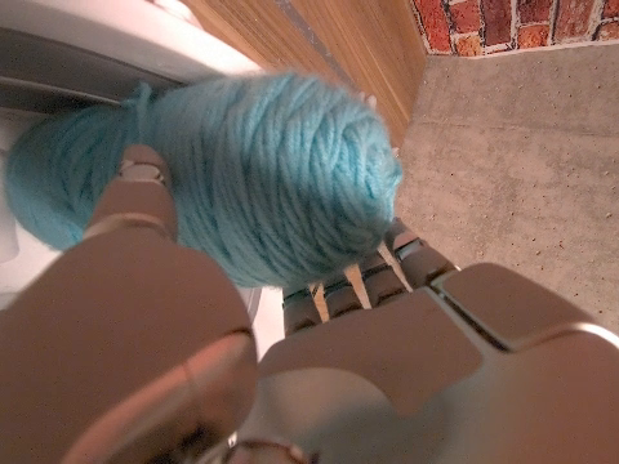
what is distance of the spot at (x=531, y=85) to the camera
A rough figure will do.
About 62 centimetres from the camera.

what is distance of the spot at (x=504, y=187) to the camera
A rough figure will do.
About 62 centimetres from the camera.

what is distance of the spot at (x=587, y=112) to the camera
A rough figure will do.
About 55 centimetres from the camera.

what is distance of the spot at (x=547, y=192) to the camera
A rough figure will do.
About 57 centimetres from the camera.

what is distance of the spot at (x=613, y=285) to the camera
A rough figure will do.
About 49 centimetres from the camera.

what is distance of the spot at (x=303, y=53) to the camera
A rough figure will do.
About 45 centimetres from the camera.

